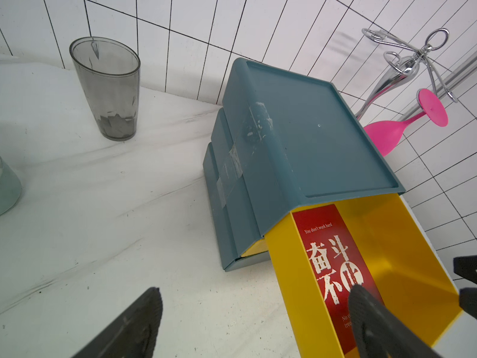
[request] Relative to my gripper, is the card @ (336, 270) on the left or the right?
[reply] right
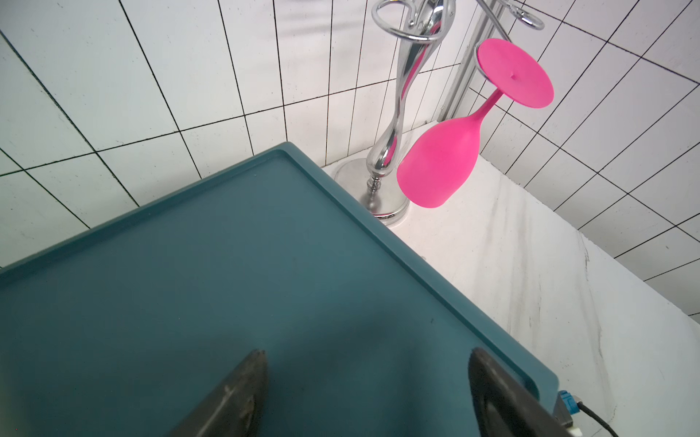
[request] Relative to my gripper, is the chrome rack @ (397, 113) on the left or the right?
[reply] right
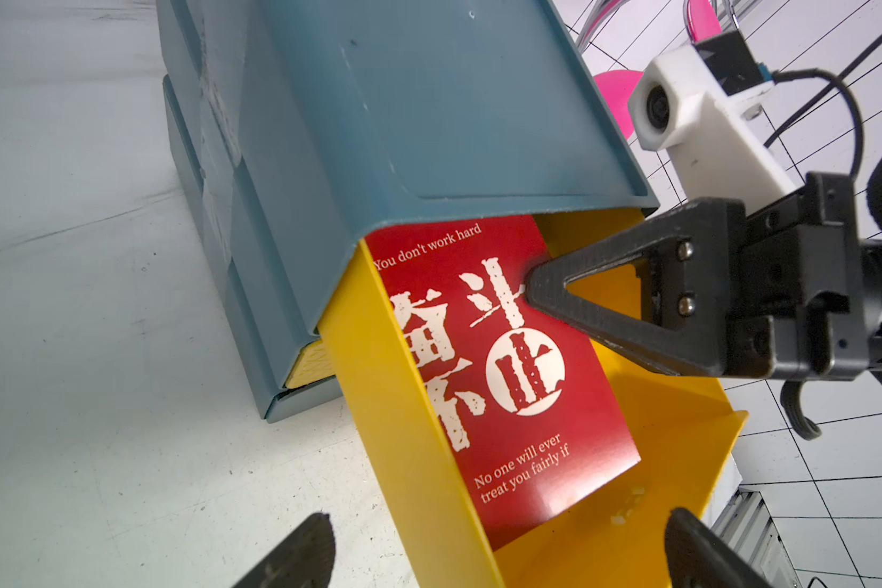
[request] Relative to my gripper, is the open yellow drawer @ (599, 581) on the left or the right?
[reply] right
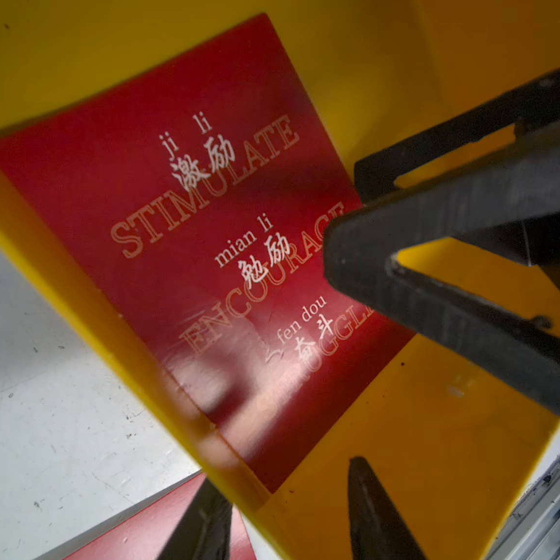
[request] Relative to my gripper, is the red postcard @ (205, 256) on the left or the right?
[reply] left
